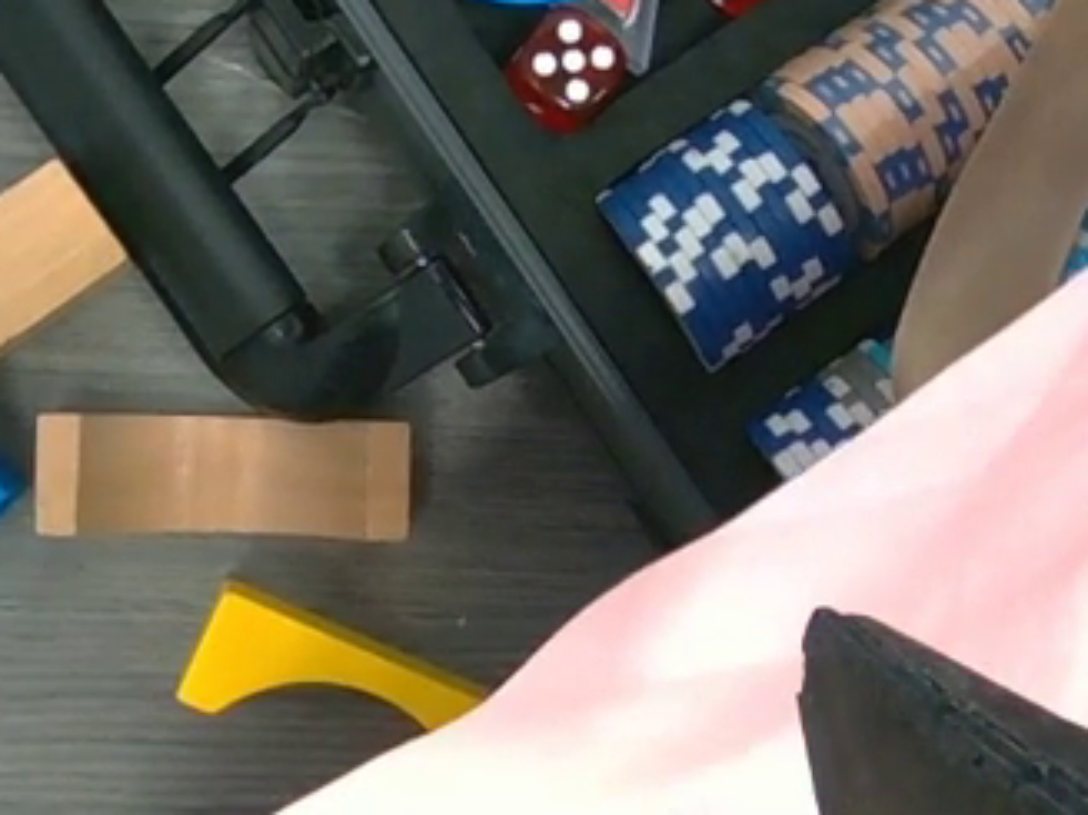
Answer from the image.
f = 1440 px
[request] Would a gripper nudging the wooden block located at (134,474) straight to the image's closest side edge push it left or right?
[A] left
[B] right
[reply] A
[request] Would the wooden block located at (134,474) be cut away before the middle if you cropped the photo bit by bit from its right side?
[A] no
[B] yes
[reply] A
